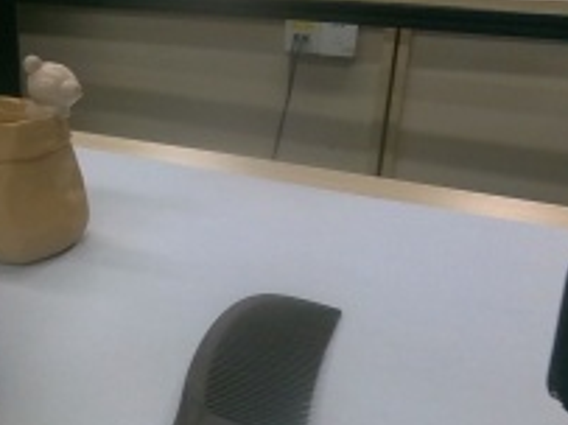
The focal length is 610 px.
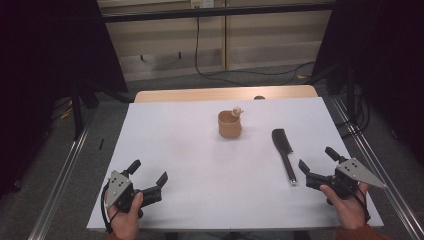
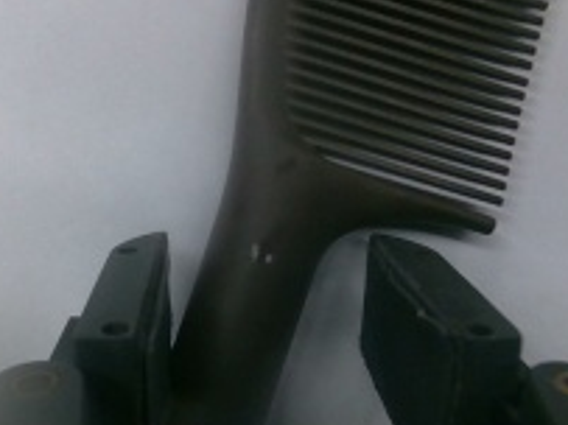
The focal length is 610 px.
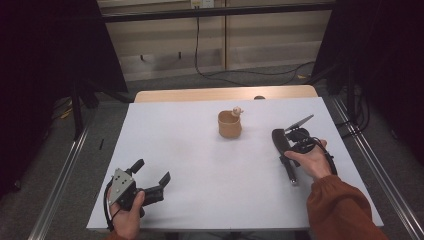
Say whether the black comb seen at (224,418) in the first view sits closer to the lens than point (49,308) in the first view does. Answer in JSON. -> {"answer": true}
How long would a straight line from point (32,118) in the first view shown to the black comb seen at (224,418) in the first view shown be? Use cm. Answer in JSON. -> {"answer_cm": 18.6}
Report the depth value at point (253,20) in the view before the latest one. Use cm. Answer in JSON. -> {"answer_cm": 11.1}
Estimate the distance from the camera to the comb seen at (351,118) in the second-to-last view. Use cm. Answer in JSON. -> {"answer_cm": 10.8}
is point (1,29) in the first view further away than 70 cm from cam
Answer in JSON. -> {"answer": true}
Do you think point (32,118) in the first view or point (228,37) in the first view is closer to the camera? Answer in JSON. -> {"answer": "point (32,118) in the first view"}
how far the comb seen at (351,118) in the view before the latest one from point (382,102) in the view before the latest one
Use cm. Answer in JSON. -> {"answer_cm": 0.6}
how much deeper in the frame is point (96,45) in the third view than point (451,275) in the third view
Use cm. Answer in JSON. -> {"answer_cm": 3.2}
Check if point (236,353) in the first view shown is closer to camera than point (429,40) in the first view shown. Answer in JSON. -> {"answer": true}
